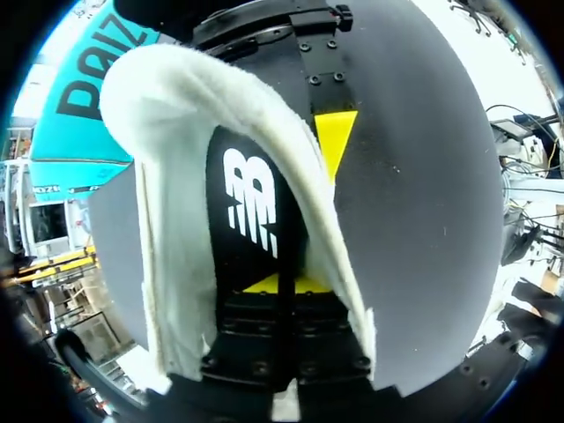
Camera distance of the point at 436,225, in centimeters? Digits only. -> 11
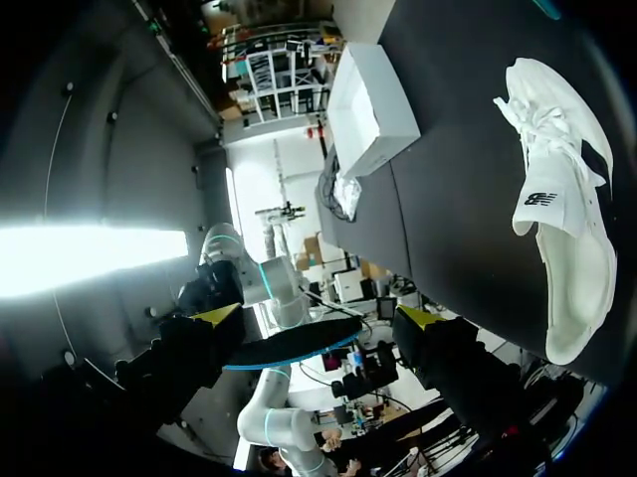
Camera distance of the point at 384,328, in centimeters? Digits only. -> 224
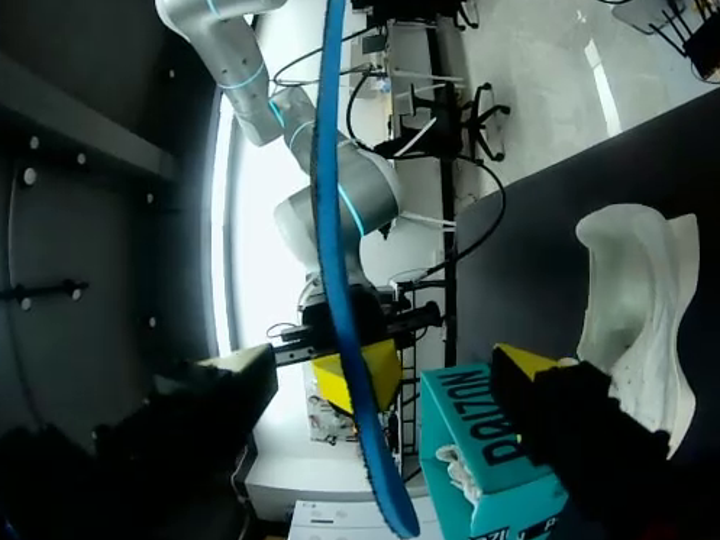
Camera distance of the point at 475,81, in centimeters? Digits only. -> 215
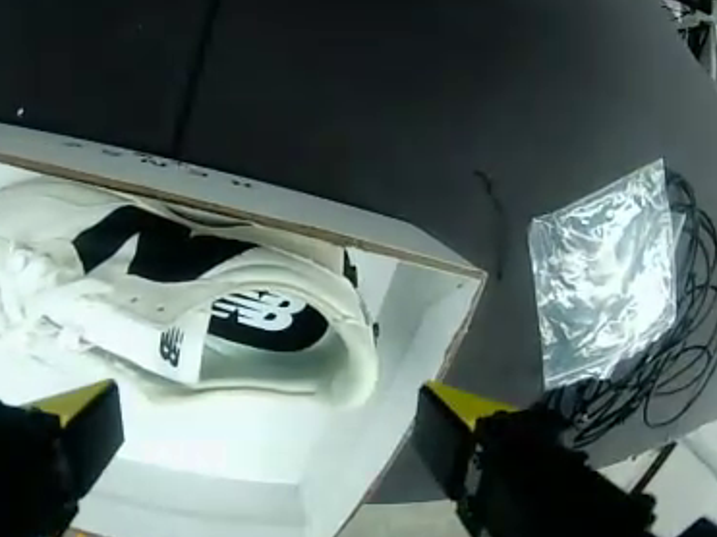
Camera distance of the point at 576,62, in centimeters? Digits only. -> 31
